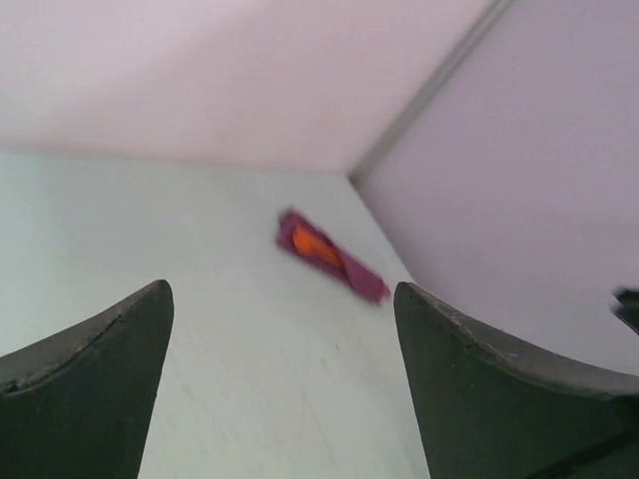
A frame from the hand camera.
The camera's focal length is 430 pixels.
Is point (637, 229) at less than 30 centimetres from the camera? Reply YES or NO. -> NO
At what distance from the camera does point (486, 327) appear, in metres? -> I'd estimate 0.105 metres.
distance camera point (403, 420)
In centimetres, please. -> Estimated at 72.4 centimetres.
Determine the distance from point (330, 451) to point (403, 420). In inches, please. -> I'd say 6.6 inches.
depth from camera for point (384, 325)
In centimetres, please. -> Close to 84.6 centimetres.
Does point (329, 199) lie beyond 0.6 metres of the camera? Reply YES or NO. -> YES
